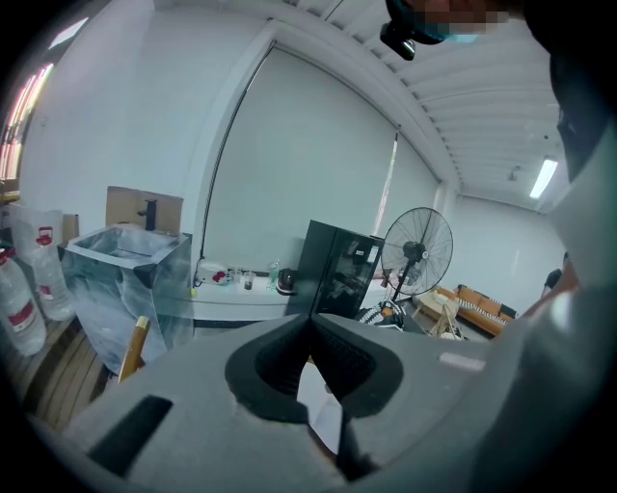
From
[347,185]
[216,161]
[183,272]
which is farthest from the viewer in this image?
[347,185]

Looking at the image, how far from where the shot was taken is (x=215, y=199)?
0.97m

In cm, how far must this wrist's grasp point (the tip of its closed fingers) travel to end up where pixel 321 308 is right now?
83.9

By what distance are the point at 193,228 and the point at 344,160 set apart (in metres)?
1.42

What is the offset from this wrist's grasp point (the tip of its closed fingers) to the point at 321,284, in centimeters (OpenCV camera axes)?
(6.5, 18.8, 71.1)

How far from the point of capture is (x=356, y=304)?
0.98 m

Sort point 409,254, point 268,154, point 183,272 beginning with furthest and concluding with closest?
1. point 409,254
2. point 268,154
3. point 183,272

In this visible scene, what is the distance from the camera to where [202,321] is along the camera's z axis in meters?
0.95

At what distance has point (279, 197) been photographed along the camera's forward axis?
116.7 centimetres

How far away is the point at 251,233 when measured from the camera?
3.778 feet

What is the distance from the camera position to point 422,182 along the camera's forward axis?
6.729ft

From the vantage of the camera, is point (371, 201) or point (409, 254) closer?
point (409, 254)

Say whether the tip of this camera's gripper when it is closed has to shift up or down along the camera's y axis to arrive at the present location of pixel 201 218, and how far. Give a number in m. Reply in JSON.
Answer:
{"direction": "up", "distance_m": 0.229}

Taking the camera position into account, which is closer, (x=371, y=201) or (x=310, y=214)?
(x=310, y=214)

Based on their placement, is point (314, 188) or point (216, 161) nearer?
point (216, 161)

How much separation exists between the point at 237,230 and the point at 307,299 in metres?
0.76

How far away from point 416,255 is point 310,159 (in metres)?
1.29

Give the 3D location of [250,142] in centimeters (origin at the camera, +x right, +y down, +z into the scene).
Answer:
(-45.2, -77.8, 94.7)

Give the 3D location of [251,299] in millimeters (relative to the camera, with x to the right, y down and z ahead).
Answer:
(-467, 463, 1089)

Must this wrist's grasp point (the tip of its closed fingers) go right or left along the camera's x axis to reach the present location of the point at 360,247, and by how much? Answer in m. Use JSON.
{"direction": "right", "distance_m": 0.295}

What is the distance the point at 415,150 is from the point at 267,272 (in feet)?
9.04

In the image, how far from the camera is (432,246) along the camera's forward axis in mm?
1069

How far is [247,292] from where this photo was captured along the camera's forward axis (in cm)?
108.6

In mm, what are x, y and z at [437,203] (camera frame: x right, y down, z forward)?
(2713, -831, 2444)

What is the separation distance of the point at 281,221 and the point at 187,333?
3.640 ft

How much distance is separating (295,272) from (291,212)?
53.0 cm

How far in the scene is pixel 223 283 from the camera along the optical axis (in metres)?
1.03
